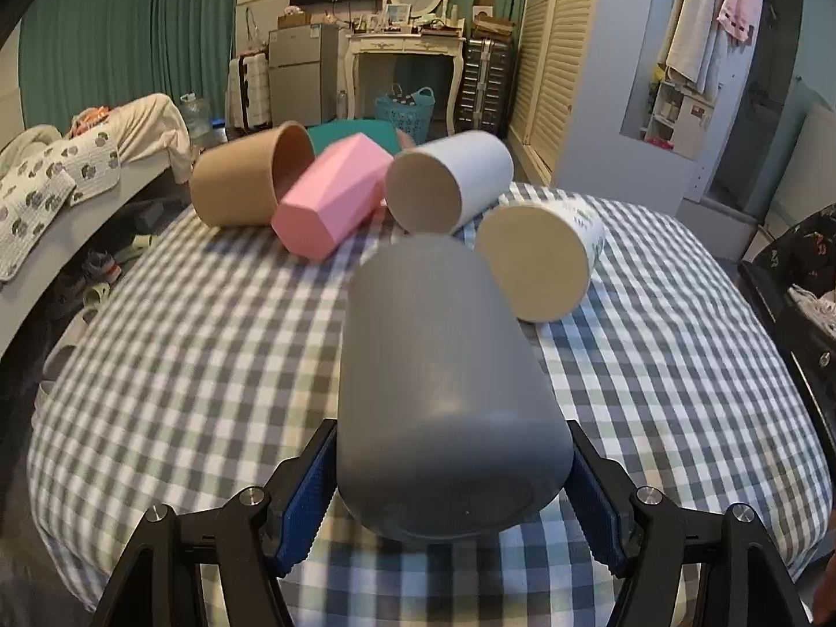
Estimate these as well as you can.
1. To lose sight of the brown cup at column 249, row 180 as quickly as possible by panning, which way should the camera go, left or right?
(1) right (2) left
1
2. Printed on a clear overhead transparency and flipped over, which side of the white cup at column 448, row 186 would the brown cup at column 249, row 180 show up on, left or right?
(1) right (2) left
1
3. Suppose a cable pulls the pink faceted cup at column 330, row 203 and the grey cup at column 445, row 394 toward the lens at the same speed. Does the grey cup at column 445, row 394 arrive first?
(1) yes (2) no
1
